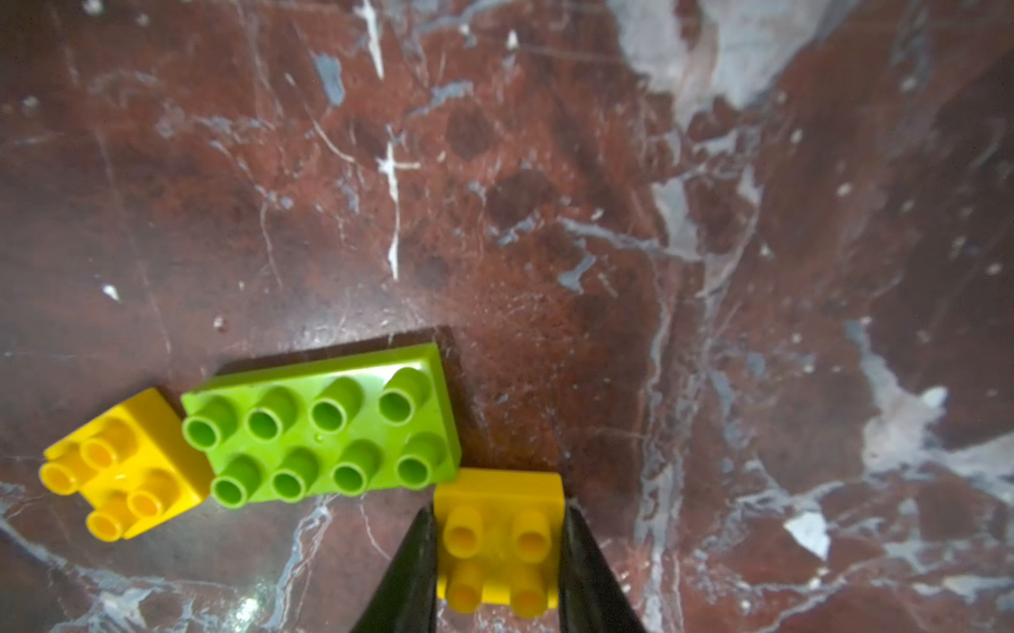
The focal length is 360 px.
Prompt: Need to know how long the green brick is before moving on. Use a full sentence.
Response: The true length of the green brick, not its pixel size, is 6 cm.

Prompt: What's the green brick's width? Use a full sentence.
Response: The real width of the green brick is roughly 3 cm.

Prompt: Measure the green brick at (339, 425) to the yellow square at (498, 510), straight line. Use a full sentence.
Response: The actual distance between the green brick at (339, 425) and the yellow square at (498, 510) is close to 4 cm.

